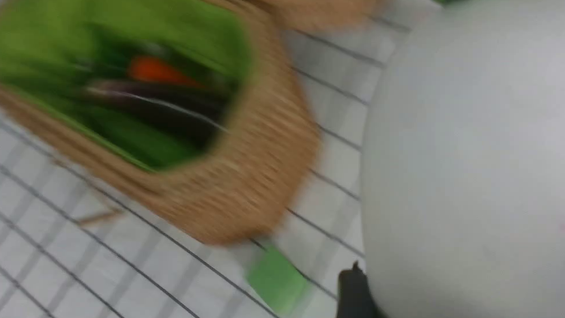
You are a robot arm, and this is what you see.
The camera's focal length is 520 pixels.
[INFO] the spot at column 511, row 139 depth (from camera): 8.0 cm
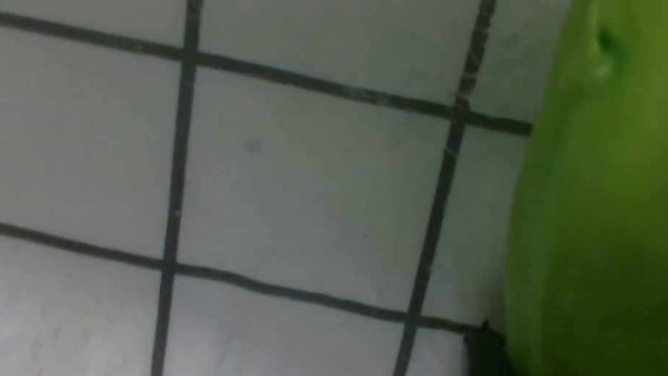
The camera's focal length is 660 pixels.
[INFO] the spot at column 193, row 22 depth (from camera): 11.7 cm
